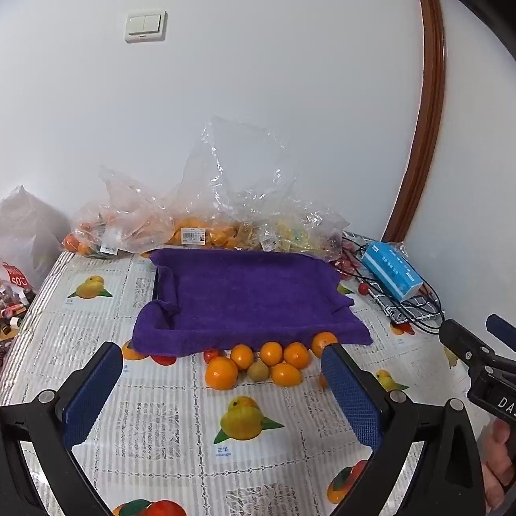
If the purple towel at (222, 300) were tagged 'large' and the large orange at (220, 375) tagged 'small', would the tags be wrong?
No.

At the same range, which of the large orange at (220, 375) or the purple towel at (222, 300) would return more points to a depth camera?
The purple towel.

